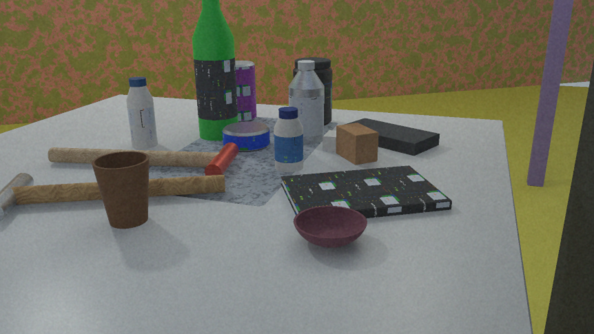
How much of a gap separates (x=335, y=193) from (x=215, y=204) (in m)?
0.164

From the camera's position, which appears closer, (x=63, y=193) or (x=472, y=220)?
(x=472, y=220)

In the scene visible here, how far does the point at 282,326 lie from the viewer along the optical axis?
0.454 metres

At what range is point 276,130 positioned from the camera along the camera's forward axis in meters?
0.796

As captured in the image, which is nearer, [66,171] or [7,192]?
[7,192]

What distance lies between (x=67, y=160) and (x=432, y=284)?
2.057ft

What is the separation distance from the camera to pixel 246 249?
582 millimetres

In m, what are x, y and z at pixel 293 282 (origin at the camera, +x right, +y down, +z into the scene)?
(-0.003, 0.116, 0.519)

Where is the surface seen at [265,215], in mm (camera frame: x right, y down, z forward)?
(-40, 63, 664)

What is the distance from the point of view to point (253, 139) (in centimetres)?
89.7

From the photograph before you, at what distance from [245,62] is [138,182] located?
0.527m

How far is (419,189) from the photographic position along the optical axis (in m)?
0.708

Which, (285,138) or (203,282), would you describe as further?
(285,138)

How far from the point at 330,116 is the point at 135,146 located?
1.280 feet

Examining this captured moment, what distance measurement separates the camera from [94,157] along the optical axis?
841 mm

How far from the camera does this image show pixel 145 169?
24.55 inches

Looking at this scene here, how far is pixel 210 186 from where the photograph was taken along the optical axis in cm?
72.0
